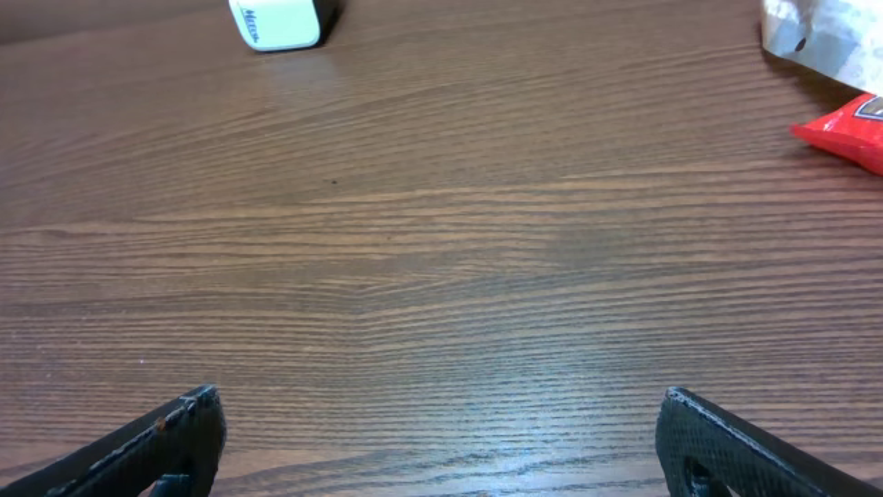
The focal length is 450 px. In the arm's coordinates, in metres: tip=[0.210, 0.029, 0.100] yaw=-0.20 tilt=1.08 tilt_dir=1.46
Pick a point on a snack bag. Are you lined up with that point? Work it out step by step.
Snack bag: pixel (845, 133)
Where the gripper would land if lowered straight down: (482, 494)
Error right in the image: about 0.200 m
Error up in the image: about 0.160 m
Image right, in the arm's axes = (cos(yaw), sin(yaw)) = (cos(-0.20), sin(-0.20)) = (0.980, -0.199)
Image up, in the arm's axes = (-sin(yaw), cos(yaw)) = (0.199, 0.980)
Move = error right * image right + error up * image up = 0.200 * (0.980, -0.199) + 0.160 * (0.199, 0.980) = (0.228, 0.117) m
Target = tip + move = (0.210, 0.029) + (0.228, 0.117) = (0.438, 0.146) m
Distance to move = sqrt(0.228^2 + 0.117^2) = 0.256 m
Lined up (within 0.02 m)? 0.256 >= 0.02, so no
